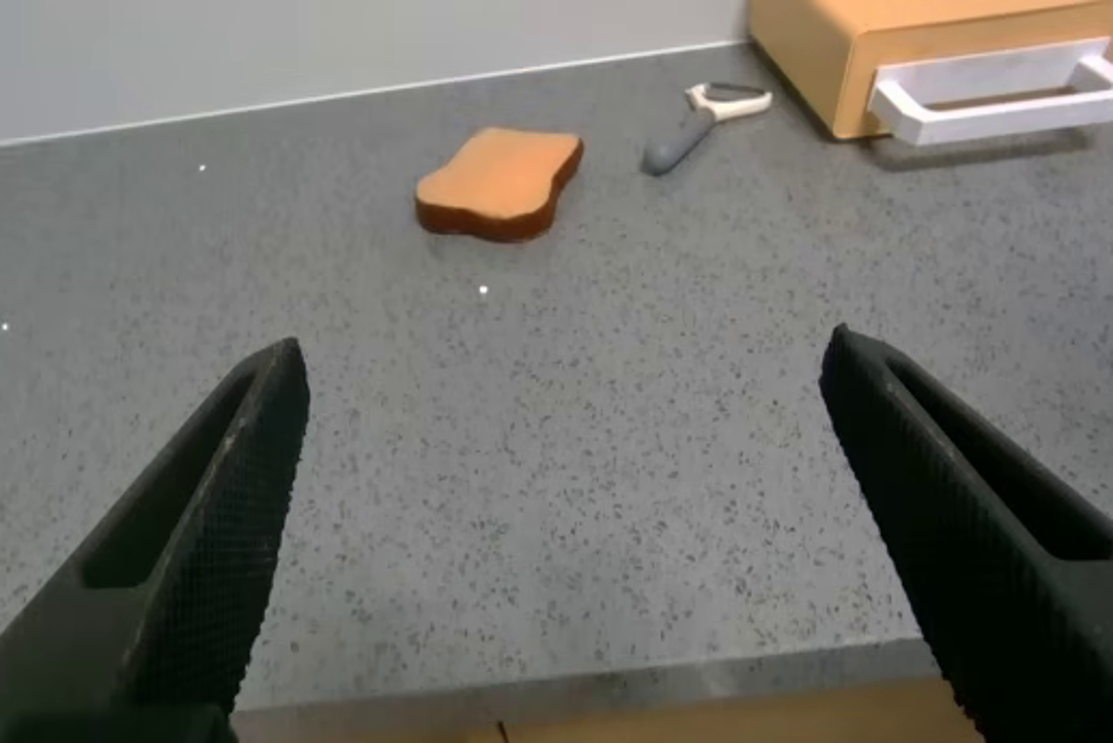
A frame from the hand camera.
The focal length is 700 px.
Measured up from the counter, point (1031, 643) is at 7.3 inches.
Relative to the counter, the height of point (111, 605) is 7.8 inches.
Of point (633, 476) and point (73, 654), point (633, 476) is lower.
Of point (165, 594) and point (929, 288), point (165, 594) is higher.
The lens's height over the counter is 10.2 inches.
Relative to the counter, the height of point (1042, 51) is 2.1 inches.
